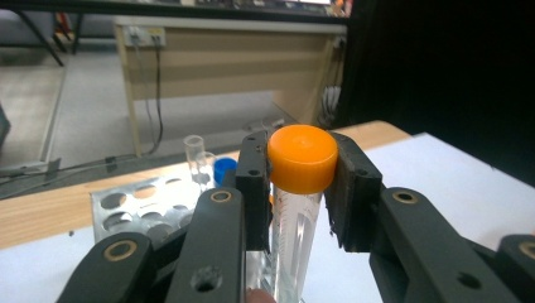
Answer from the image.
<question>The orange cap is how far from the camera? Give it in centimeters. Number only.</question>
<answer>9.5</answer>
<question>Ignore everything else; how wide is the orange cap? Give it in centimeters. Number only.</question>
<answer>2.2</answer>
